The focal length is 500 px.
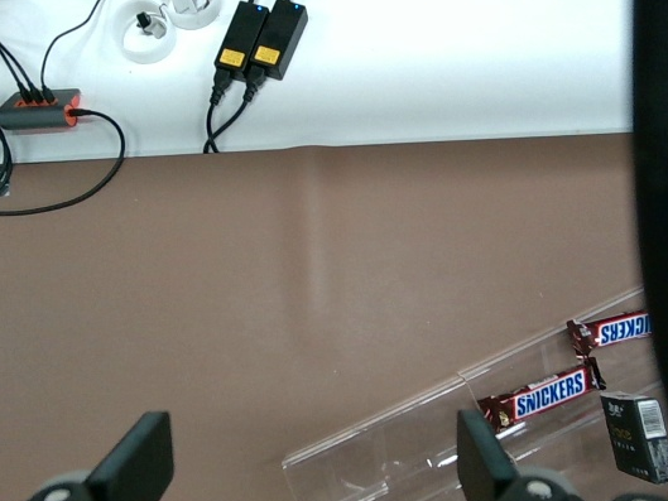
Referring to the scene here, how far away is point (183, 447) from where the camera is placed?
0.57 meters

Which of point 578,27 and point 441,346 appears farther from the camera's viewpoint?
point 578,27

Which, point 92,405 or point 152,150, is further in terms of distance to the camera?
point 152,150

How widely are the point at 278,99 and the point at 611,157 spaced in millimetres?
444

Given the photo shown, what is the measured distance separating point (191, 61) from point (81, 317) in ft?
1.16

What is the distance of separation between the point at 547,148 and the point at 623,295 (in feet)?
0.70

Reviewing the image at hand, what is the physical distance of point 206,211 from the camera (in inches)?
25.07

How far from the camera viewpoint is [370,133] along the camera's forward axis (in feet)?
2.18

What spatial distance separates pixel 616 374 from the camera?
21.28 inches

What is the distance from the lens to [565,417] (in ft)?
1.76

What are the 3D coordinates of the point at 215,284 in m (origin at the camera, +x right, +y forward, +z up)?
(-0.142, 0.606, -0.041)

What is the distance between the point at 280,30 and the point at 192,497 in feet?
1.86

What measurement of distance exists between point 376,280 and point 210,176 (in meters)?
0.26

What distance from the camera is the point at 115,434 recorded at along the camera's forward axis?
57.3 centimetres

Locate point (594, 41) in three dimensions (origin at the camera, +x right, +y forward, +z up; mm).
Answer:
(350, 663, 282)

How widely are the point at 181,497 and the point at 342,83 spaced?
533 mm

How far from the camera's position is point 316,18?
687mm

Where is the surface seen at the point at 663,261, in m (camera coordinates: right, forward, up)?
(0.344, 0.516, -0.012)

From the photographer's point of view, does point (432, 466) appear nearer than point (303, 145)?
Yes

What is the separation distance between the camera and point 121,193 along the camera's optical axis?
65.1 centimetres

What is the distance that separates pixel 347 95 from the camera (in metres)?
0.66
